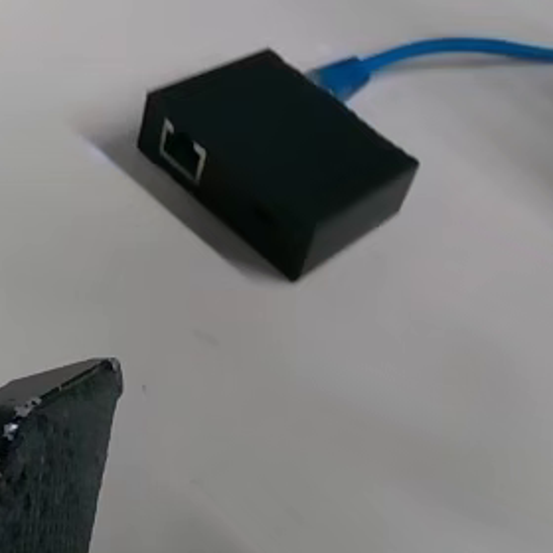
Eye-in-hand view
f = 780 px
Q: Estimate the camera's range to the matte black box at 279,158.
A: 18.1 cm from the camera.
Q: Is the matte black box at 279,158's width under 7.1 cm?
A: yes
